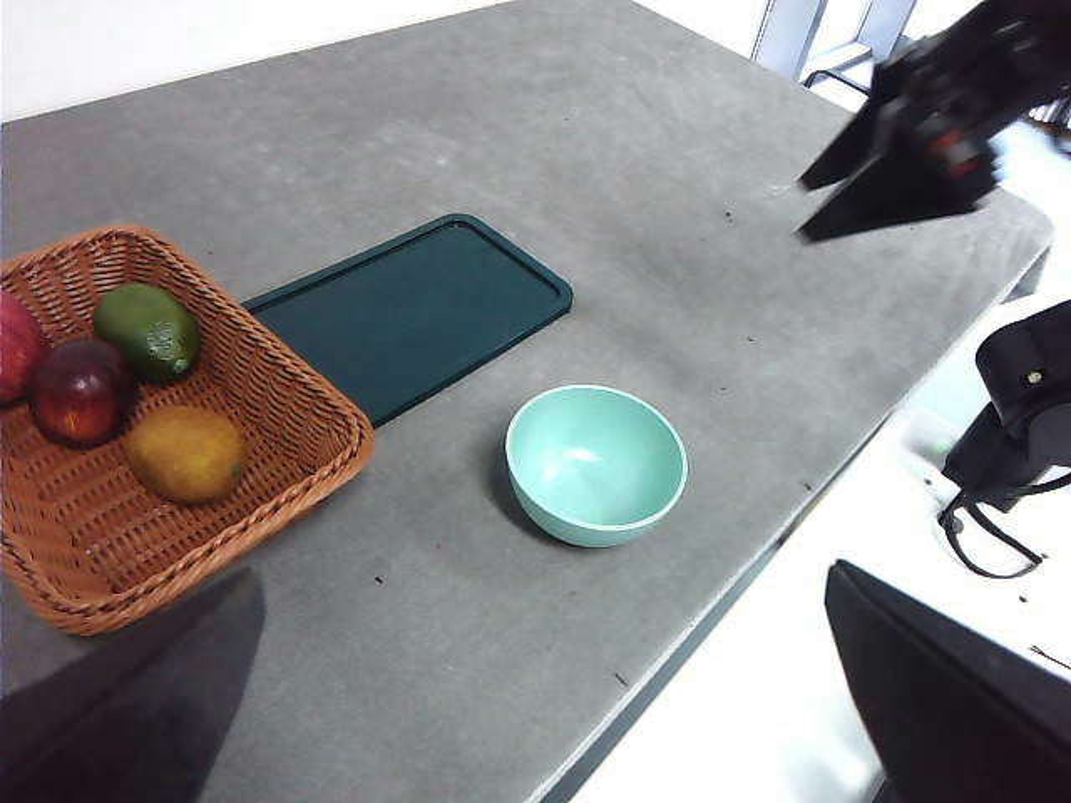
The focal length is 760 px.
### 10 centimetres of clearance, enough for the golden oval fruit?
Yes

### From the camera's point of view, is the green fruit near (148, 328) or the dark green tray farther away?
dark green tray

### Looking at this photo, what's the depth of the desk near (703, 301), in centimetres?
70.5

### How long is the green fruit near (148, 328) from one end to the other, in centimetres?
7.4

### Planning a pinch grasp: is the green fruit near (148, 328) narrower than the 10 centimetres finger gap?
Yes

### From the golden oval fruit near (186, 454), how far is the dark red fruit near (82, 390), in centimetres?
8.0

